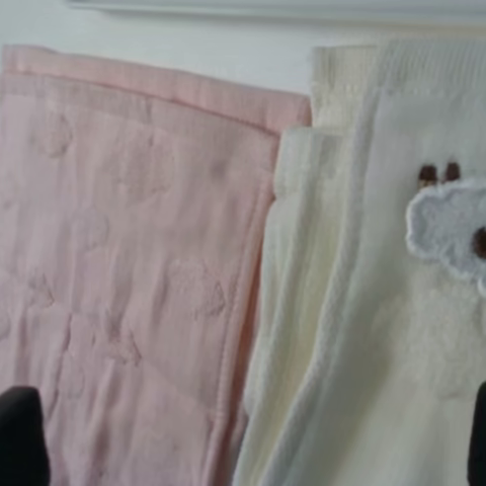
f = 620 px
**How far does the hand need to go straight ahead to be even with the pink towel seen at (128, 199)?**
approximately 18.2 cm

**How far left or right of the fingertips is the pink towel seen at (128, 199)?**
left by 5.1 cm

